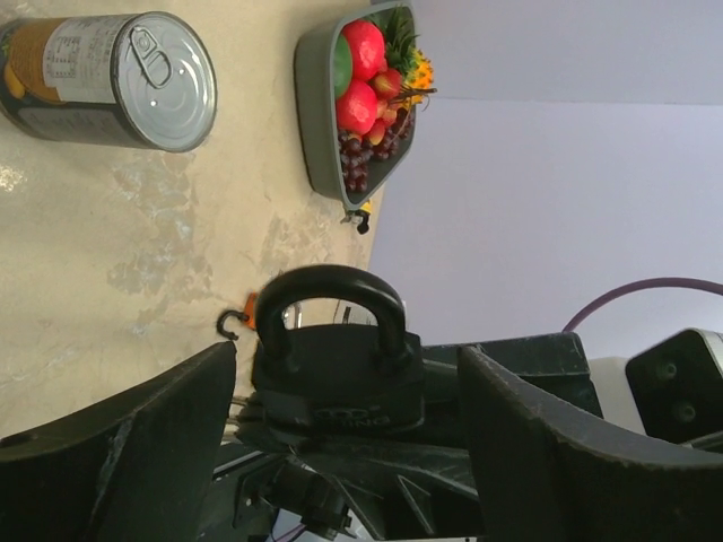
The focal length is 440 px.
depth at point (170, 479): 9.3 centimeters
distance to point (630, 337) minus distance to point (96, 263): 46.9 centimeters
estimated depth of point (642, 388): 19.3 centimeters
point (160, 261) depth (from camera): 40.4 centimeters
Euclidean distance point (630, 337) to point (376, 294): 86.1 centimeters
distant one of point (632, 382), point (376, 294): point (632, 382)
